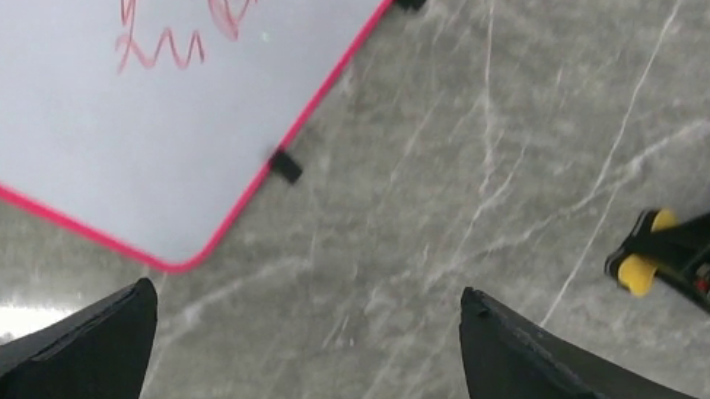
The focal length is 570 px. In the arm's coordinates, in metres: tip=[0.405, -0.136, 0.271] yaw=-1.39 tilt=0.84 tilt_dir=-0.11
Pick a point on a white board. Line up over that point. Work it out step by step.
White board: at (95, 50)
Going straight down, the gripper lands at: (214, 230)
Offset right in the picture ~ -0.063 m
Offset up in the picture ~ 0.090 m
Picture right, in the arm's axes = (cos(yaw), sin(yaw)) = (cos(-1.39), sin(-1.39)) = (0.180, -0.984)
Picture up, in the arm's axes = (-sin(yaw), cos(yaw)) = (0.984, 0.180)
Move = offset right * picture right + offset up * picture up = -0.063 * (0.180, -0.984) + 0.090 * (0.984, 0.180) = (0.077, 0.078) m
New position = tip + move = (0.405, -0.136) + (0.077, 0.078) = (0.482, -0.058) m
Distance to move = sqrt(0.077**2 + 0.078**2) = 0.110 m
Lined up to begin with (within 0.02 m)? 0.110 >= 0.02, so no
